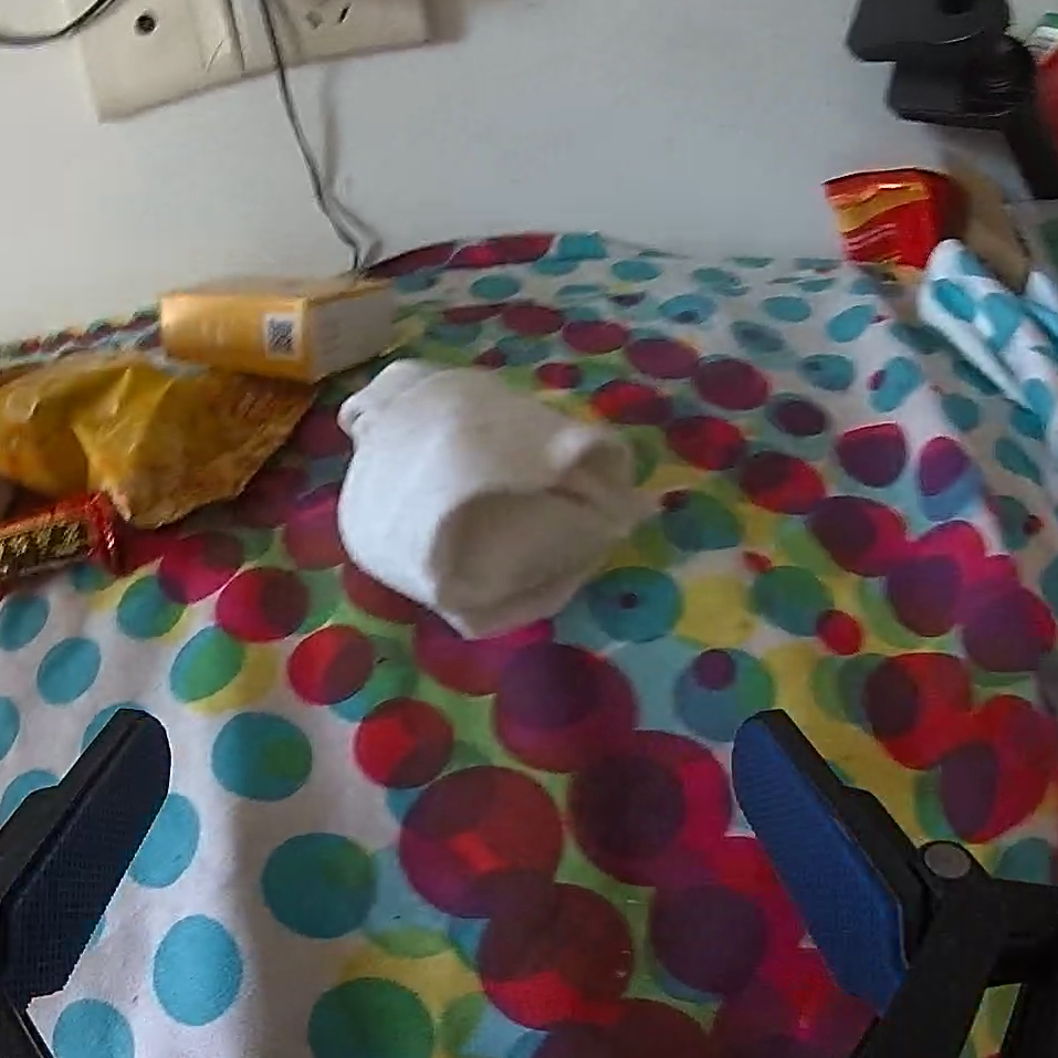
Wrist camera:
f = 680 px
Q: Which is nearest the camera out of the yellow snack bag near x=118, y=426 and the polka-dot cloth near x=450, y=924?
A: the polka-dot cloth
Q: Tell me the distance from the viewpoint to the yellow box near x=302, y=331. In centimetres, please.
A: 22.8 cm
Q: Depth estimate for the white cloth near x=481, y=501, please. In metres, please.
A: 0.137 m
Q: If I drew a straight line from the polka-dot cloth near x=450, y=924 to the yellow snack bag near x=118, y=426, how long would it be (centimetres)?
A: 16.8 cm
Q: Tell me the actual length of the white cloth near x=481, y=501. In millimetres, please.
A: 80 mm
